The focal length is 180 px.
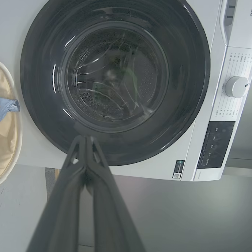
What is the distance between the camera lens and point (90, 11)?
0.427m

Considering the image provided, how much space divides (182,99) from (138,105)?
0.112 meters

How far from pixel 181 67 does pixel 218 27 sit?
0.362ft

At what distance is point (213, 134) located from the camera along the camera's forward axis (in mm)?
522

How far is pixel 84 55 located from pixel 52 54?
0.090 metres

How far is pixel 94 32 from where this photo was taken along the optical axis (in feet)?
1.530

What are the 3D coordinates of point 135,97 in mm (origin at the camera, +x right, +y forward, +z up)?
(25, 523, 80)

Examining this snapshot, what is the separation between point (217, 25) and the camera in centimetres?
42.3

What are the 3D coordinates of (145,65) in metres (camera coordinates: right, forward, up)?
(0.053, 0.501, 0.166)

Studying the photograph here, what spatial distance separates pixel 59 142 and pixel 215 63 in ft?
1.460

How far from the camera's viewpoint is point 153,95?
0.516 meters

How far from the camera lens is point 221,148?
0.537 meters

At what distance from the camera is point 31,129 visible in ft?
1.673

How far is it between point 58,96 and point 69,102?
0.124 feet

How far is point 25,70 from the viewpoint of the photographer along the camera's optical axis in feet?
1.366

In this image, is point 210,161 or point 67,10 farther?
point 210,161

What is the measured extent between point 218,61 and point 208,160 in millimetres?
266

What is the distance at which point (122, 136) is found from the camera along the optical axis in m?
0.528

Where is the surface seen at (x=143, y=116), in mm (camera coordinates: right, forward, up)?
(49, 525, 25)
